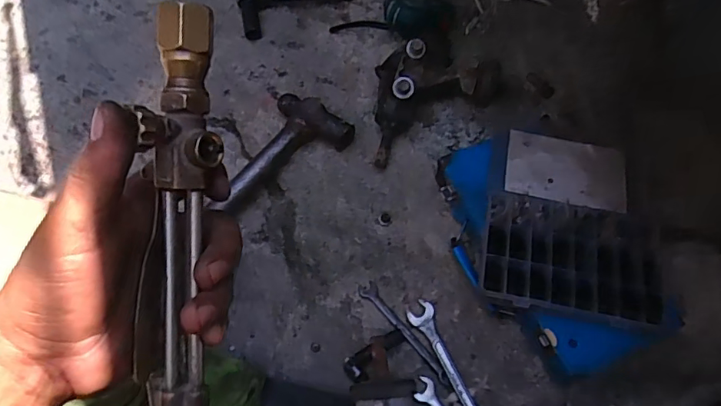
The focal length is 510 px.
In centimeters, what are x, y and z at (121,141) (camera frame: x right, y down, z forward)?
(-10.5, -2.7, 22.5)

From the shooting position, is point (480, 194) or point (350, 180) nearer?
point (480, 194)

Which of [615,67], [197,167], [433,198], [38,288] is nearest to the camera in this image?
[38,288]

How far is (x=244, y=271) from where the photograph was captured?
0.697 meters

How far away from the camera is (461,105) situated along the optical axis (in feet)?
2.629

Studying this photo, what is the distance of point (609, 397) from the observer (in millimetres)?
624

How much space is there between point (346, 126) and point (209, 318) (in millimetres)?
499

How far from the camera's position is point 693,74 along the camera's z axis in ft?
2.580

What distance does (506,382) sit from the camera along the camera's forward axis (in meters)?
0.611

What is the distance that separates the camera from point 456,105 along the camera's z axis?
0.801m

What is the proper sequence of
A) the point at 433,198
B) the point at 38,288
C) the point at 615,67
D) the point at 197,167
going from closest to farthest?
the point at 38,288 < the point at 197,167 < the point at 433,198 < the point at 615,67

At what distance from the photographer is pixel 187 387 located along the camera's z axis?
0.270m

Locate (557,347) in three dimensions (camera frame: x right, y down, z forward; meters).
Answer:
(0.215, 0.157, 0.562)

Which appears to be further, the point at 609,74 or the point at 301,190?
the point at 609,74

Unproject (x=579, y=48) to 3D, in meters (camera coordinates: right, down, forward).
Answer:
(0.380, -0.269, 0.893)

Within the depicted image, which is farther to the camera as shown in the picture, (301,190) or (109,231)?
(301,190)

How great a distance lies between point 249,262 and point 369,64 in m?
0.378

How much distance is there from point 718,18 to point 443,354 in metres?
0.637

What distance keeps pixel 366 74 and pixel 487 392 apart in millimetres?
505

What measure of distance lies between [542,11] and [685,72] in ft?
0.825

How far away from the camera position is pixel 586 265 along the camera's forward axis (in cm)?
57.9

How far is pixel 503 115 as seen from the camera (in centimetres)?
78.2

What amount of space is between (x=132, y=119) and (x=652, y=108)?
0.851 meters
